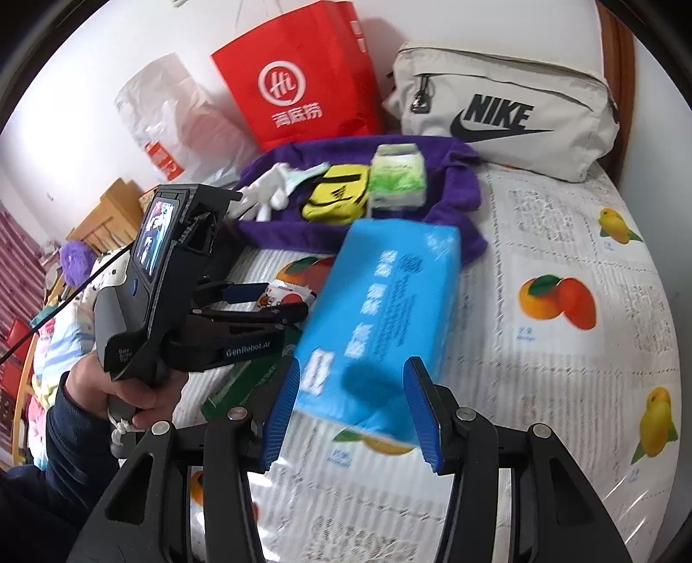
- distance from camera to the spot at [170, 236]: 11 cm.
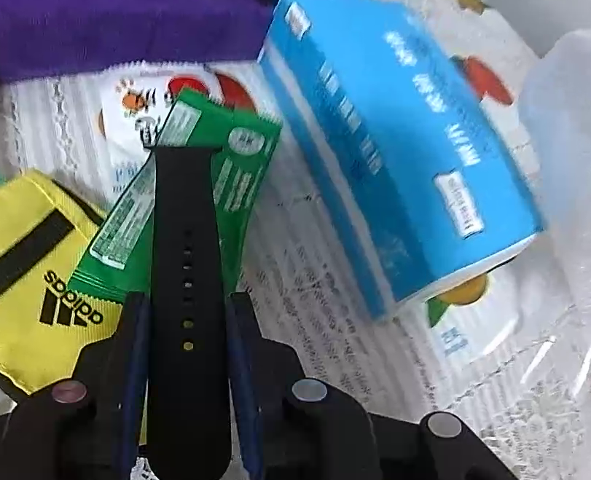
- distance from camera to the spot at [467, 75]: 33 cm.
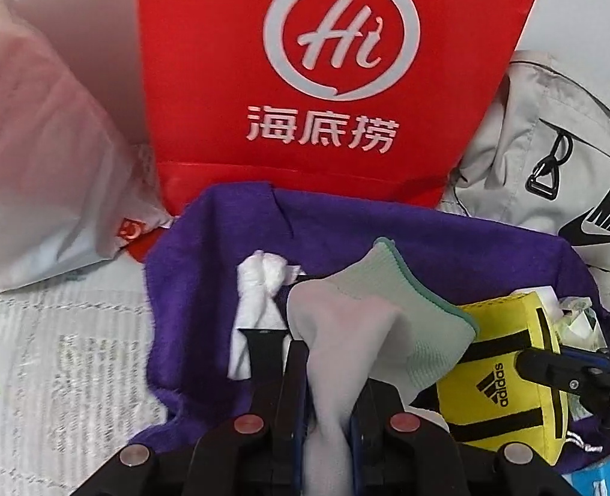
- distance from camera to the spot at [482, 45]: 18 cm.
